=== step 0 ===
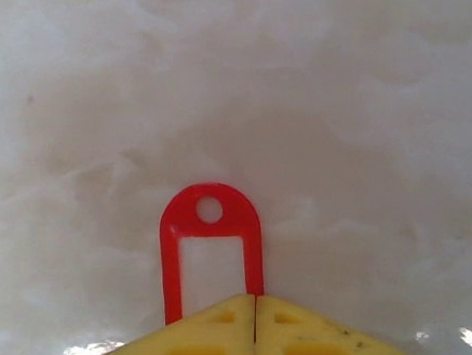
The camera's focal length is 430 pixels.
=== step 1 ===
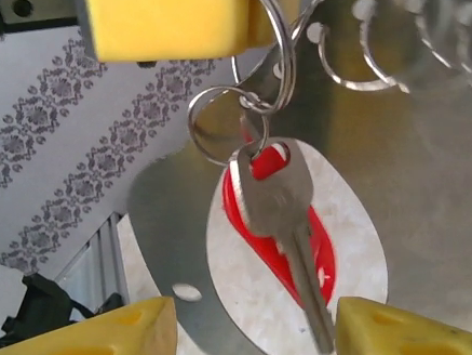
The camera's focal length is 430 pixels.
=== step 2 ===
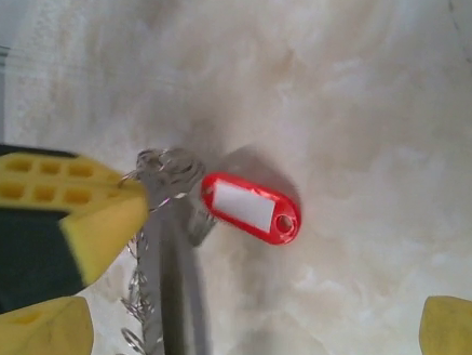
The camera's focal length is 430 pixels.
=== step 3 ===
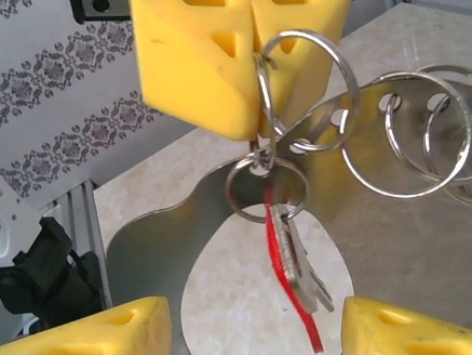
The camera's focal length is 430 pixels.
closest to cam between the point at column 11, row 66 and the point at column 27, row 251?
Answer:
the point at column 27, row 251
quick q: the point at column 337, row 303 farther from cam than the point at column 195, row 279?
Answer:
nope
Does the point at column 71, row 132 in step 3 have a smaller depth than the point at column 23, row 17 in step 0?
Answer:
nope
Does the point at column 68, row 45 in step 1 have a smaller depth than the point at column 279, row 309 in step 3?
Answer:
nope
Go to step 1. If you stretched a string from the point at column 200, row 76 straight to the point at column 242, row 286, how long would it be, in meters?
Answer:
approx. 0.422 m
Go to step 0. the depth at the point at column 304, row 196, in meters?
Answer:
approx. 0.091 m
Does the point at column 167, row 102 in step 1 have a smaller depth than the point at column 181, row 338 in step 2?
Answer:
nope
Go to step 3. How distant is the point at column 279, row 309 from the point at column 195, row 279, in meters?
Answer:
approx. 0.120 m
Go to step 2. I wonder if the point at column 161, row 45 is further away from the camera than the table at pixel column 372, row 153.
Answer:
yep
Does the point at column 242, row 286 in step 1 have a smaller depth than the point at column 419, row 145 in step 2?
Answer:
nope
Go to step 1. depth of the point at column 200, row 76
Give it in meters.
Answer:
approx. 0.732 m
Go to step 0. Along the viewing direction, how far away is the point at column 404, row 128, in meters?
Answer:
approx. 0.086 m
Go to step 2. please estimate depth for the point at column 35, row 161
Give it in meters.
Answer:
approx. 0.180 m
